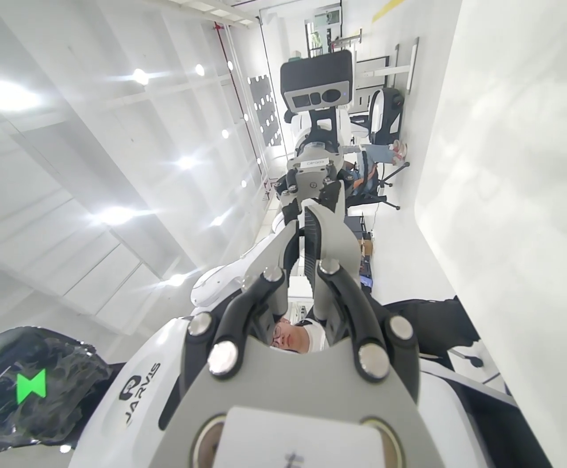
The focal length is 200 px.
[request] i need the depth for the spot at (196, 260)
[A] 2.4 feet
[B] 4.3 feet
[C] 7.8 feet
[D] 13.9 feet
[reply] [D] 13.9 feet
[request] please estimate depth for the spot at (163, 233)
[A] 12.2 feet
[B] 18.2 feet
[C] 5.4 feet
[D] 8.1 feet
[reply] [A] 12.2 feet
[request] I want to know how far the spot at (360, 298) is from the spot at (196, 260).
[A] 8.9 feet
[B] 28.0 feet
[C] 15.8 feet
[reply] [C] 15.8 feet
